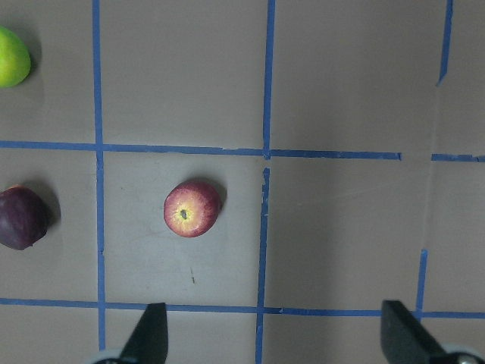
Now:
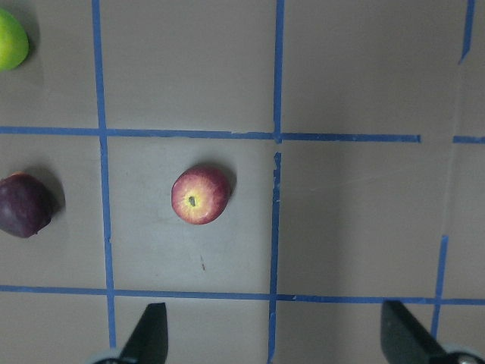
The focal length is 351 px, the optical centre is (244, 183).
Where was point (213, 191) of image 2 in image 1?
[204, 205]
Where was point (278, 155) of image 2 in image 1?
[267, 170]
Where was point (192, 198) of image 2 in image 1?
[183, 211]
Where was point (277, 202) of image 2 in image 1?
[265, 216]
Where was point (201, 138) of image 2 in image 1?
[194, 154]
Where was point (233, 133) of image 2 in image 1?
[223, 149]
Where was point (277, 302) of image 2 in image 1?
[264, 315]
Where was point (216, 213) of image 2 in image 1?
[206, 226]
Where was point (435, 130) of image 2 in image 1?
[414, 149]
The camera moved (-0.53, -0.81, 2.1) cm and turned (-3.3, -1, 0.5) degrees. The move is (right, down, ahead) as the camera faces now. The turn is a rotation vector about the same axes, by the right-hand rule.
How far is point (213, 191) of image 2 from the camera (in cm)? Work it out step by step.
In image 1: (204, 205)
Lens distortion: small
Without the rotation = (204, 205) rotated by (3.3, 1, -0.5) degrees = (210, 185)
Disparity in y = 185 - 191 = -6 px, too small to triangulate
Depth ≈ 43.1 cm
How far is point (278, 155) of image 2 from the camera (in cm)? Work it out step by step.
In image 1: (267, 170)
Lens distortion: small
Without the rotation = (267, 170) rotated by (3.3, 1, -0.5) degrees = (273, 149)
Disparity in y = 149 - 155 = -6 px, too small to triangulate
Depth ≈ 48.1 cm
